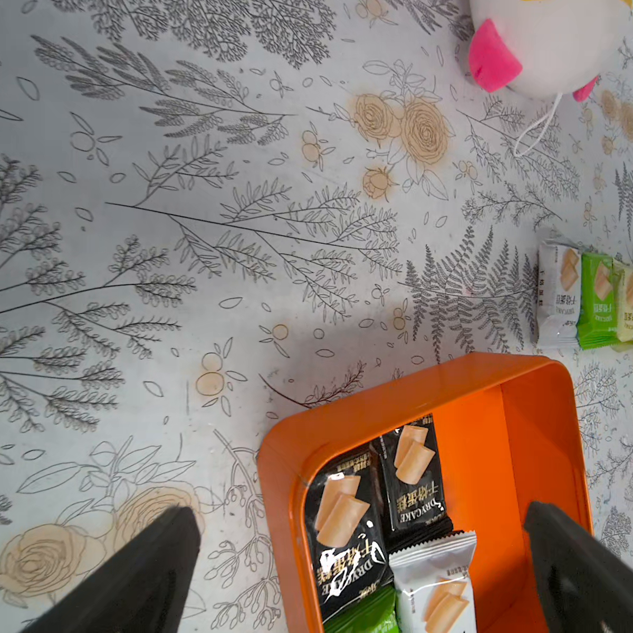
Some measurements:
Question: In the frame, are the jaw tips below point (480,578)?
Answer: no

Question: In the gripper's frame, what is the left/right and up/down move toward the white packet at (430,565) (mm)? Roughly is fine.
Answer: right: 42mm; down: 114mm

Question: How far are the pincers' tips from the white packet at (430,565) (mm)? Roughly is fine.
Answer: about 134mm

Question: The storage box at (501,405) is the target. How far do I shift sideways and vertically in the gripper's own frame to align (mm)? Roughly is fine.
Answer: right: 111mm; down: 90mm

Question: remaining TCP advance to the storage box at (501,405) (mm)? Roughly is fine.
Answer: about 152mm

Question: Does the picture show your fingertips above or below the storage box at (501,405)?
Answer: below

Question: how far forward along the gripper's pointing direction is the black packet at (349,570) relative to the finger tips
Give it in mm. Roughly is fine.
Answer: about 40mm

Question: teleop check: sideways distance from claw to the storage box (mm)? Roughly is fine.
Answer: right: 111mm

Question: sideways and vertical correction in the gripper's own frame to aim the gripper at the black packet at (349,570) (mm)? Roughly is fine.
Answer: left: 2mm; down: 91mm

